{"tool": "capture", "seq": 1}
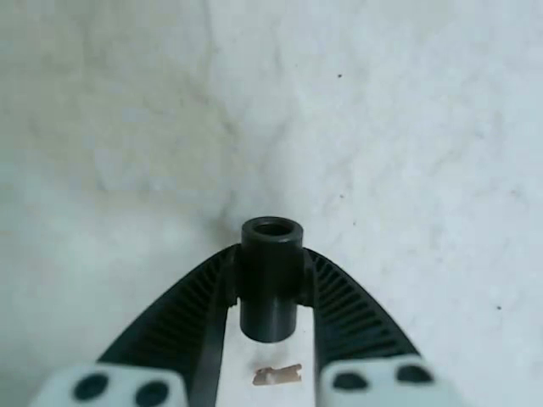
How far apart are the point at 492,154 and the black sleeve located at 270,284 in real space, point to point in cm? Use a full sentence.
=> From the point at 492,154 to the black sleeve located at 270,284 it is 8.9 cm.
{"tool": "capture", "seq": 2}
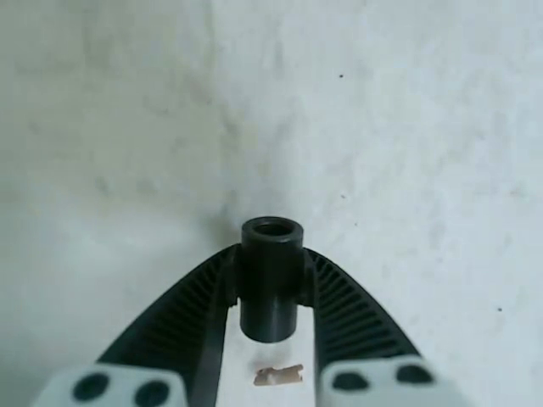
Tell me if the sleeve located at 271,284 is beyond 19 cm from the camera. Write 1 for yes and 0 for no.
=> 0
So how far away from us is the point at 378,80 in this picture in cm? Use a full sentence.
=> Along the camera's viewing axis, the point at 378,80 is 12.5 cm out.
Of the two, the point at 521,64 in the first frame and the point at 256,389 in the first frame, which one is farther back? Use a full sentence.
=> Given the point at 521,64 in the first frame and the point at 256,389 in the first frame, the farther one from the lens is the point at 256,389 in the first frame.
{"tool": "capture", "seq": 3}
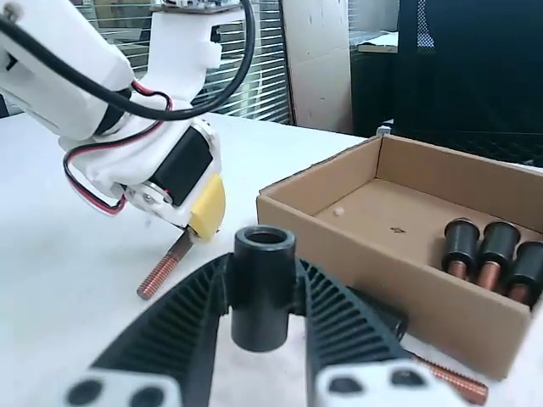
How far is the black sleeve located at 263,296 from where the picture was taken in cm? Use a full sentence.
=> The black sleeve located at 263,296 is at a depth of 12.4 cm.
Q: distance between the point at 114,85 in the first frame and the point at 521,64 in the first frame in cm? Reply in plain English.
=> Straight-line distance, the point at 114,85 in the first frame to the point at 521,64 in the first frame: 13.2 cm.
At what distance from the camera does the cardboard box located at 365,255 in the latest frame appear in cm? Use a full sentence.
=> From where the picture was taken, the cardboard box located at 365,255 in the latest frame is about 22.9 cm away.
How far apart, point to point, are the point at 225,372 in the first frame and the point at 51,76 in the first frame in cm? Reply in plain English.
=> Straight-line distance, the point at 225,372 in the first frame to the point at 51,76 in the first frame: 12.3 cm.
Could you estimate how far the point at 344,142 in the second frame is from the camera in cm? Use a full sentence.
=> The distance between the camera and the point at 344,142 in the second frame comes out to 13.0 cm.
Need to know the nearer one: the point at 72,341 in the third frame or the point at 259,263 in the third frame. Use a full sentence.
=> Between the point at 72,341 in the third frame and the point at 259,263 in the third frame, the one that comes first in depth is the point at 259,263 in the third frame.
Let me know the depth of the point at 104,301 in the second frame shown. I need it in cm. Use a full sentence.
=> Seen from the camera, the point at 104,301 in the second frame shown lies at a depth of 14.2 cm.
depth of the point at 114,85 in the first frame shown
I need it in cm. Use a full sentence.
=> Looking through the camera, the point at 114,85 in the first frame shown is about 12.3 cm away.
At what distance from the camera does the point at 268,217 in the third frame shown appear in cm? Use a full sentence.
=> The image puts the point at 268,217 in the third frame shown at a depth of 28.0 cm.
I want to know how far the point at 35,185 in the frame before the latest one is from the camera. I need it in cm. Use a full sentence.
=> The camera is separated from the point at 35,185 in the frame before the latest one by 13.0 cm.
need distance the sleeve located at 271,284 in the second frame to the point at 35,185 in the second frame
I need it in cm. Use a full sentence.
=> The segment joining the sleeve located at 271,284 in the second frame and the point at 35,185 in the second frame has a length of 8.7 cm.
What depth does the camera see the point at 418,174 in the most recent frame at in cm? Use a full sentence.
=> The point at 418,174 in the most recent frame appears at a camera distance of 35.1 cm.
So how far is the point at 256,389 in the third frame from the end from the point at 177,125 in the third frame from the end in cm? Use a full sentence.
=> Going straight from the point at 256,389 in the third frame from the end to the point at 177,125 in the third frame from the end covers 10.8 cm.
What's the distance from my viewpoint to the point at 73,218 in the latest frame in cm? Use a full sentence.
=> From the lens, the point at 73,218 in the latest frame is about 34.2 cm away.
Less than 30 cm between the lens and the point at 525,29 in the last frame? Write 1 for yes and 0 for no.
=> 0
